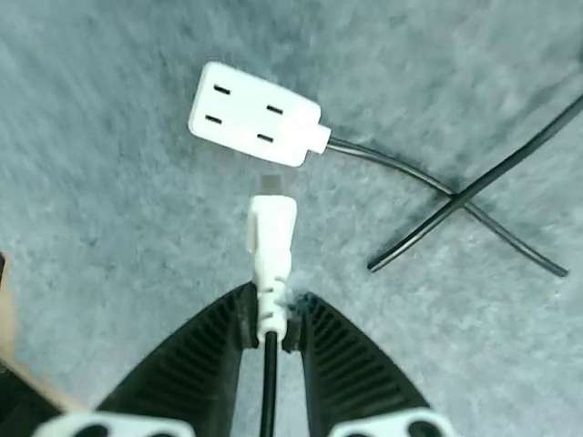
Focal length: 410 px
Which sits closer to the camera, the surface at (505, 312) or the surface at (218, 33), in this frame? -> surface at (218, 33)
Let me know the depth of the surface at (162, 249). [millimetres] A rough figure will do. Digits only. -> 201
Along the viewing direction, how far away is the surface at (36, 88)? [millimetres] A rough figure will do. Digits only. -> 178
how much behind the surface at (306, 323) is the surface at (552, 340)
[millimetres] A rough figure will do. Digits only. -> 108
